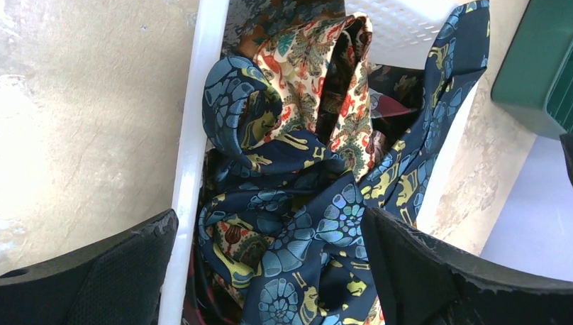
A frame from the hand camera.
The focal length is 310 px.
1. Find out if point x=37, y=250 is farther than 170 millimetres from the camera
yes
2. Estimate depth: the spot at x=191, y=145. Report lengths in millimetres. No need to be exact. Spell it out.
one hundred fifty-eight millimetres
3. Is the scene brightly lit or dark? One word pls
Bright
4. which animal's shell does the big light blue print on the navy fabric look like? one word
Turtle
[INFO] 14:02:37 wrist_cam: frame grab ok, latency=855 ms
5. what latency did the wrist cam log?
The wrist cam logged a latency of 855 ms.
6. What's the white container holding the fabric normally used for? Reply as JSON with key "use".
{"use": "storing or carrying items"}
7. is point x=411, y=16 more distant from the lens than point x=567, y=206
no
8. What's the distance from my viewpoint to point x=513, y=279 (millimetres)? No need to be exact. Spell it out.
sixty-four millimetres
